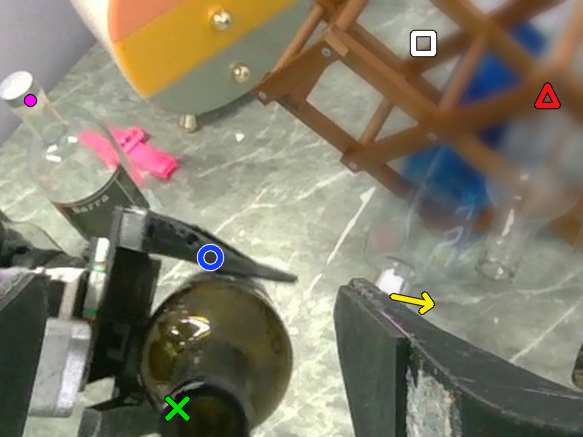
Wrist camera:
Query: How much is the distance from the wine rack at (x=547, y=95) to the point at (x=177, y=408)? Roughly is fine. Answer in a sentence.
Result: The actual distance between the wine rack at (x=547, y=95) and the point at (x=177, y=408) is close to 325 mm.
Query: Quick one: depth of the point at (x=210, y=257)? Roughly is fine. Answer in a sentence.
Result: The camera depth at the point at (x=210, y=257) is 326 mm.
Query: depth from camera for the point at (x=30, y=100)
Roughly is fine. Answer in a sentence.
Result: The picture puts the point at (x=30, y=100) at a depth of 542 mm.
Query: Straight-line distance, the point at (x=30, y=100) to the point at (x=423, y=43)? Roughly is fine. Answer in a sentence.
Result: The real-world distance between the point at (x=30, y=100) and the point at (x=423, y=43) is approximately 462 mm.
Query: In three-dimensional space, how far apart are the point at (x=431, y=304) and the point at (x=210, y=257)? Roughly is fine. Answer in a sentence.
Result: The actual distance between the point at (x=431, y=304) and the point at (x=210, y=257) is close to 328 mm.
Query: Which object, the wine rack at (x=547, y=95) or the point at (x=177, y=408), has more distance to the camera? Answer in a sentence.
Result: Between the wine rack at (x=547, y=95) and the point at (x=177, y=408), the object deeper in the scene is the wine rack at (x=547, y=95).
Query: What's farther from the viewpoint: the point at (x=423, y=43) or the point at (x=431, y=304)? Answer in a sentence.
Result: Of the point at (x=423, y=43) and the point at (x=431, y=304), the one farther from the camera is the point at (x=423, y=43).
